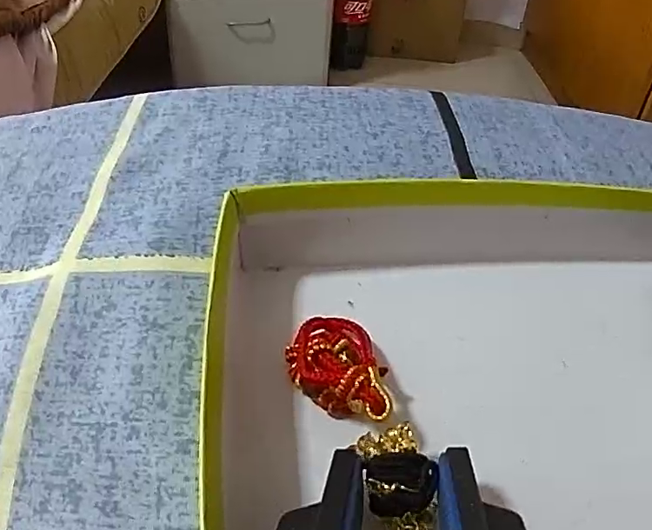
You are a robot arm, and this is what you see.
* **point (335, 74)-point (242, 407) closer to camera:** point (242, 407)
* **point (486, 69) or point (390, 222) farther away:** point (486, 69)
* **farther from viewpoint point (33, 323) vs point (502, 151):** point (502, 151)
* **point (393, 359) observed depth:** 16 cm
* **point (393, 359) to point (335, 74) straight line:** 132 cm
